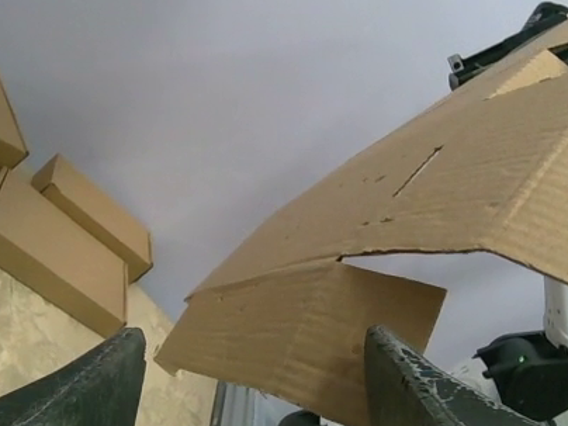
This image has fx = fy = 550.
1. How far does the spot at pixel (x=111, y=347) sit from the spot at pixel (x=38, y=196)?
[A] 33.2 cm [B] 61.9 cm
B
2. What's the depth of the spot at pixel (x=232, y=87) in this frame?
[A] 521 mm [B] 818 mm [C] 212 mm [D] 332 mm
B
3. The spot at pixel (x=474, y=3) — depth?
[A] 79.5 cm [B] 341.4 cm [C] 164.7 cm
A
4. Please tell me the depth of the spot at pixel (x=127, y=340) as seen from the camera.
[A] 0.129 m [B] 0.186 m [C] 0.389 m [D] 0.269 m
A
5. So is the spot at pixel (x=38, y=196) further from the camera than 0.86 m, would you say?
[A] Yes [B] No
B
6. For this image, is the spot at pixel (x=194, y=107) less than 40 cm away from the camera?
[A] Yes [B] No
B
